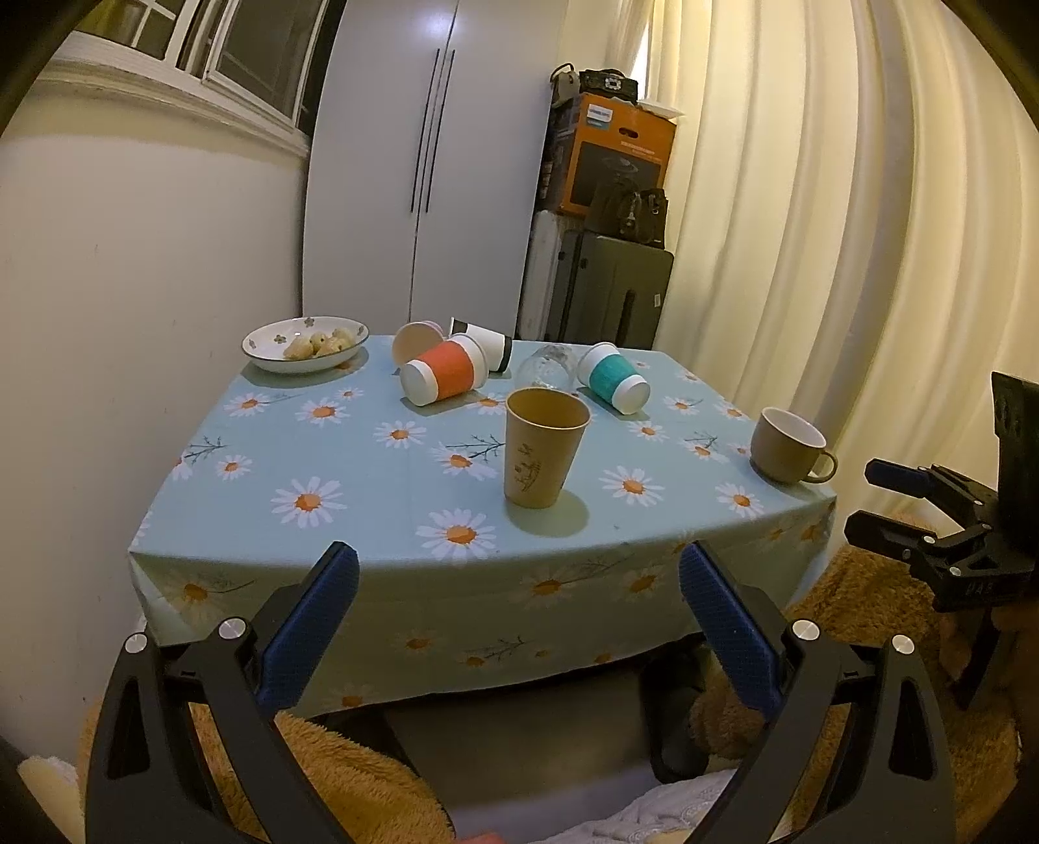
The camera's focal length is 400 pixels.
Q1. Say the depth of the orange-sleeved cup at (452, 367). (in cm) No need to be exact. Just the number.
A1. 47

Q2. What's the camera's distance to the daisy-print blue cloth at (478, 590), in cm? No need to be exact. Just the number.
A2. 30

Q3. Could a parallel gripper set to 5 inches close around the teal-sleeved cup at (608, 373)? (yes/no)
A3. yes

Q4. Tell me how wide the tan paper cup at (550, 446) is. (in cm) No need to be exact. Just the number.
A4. 6

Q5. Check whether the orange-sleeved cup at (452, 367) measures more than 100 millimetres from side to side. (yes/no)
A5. no

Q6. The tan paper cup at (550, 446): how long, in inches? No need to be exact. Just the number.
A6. 4

